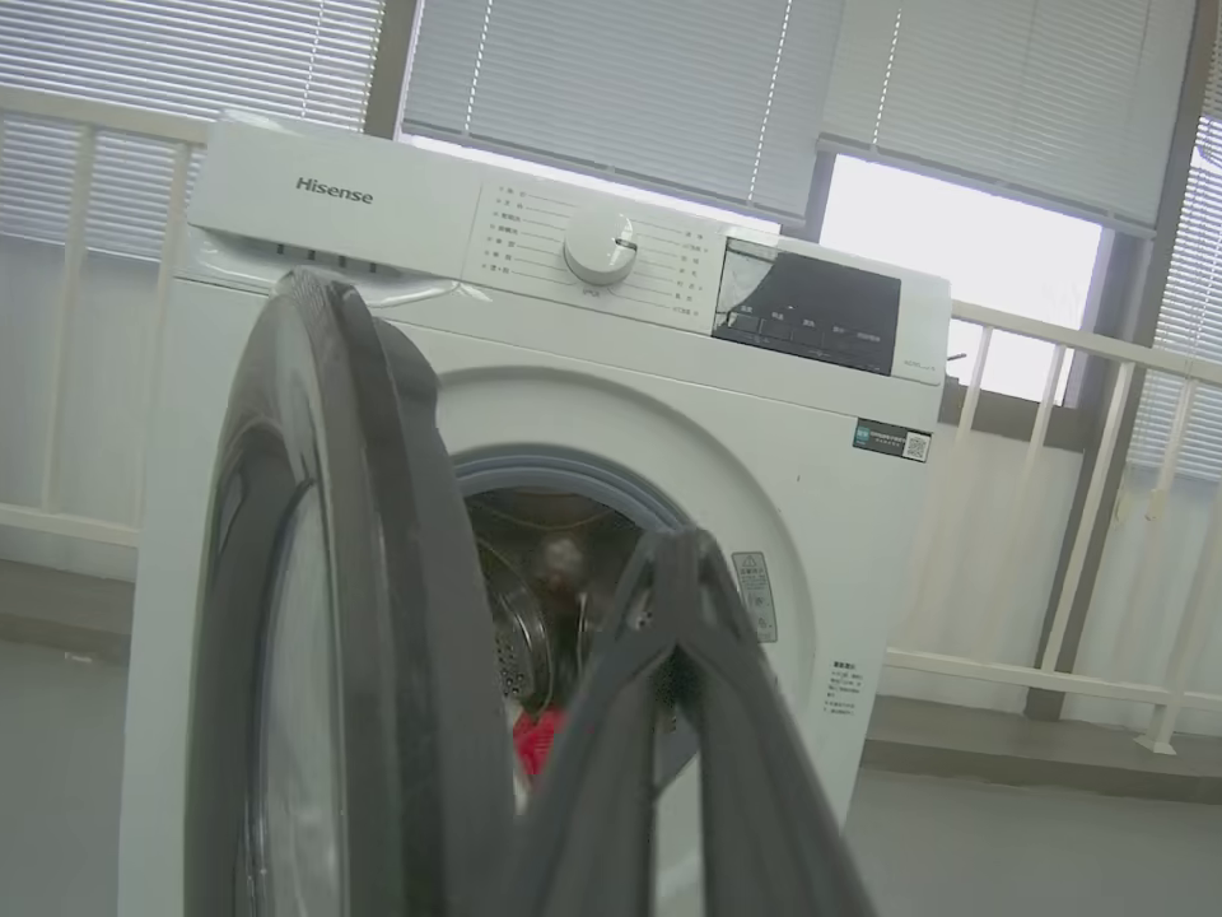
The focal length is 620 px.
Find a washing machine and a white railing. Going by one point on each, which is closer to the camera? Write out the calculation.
Washing machine: pixel (593, 371), depth ≈ 47.2 cm
White railing: pixel (10, 103), depth ≈ 113.5 cm
Compare the depths: 47.2 < 113.5
Closer to the camera: washing machine
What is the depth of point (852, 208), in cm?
143.7
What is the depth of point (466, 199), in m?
0.460
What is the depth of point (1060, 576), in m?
1.598
